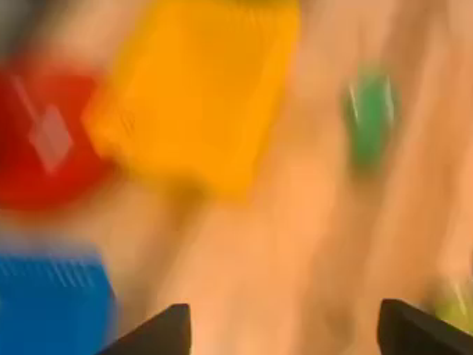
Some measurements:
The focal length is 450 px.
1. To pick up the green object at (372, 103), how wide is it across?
4 centimetres
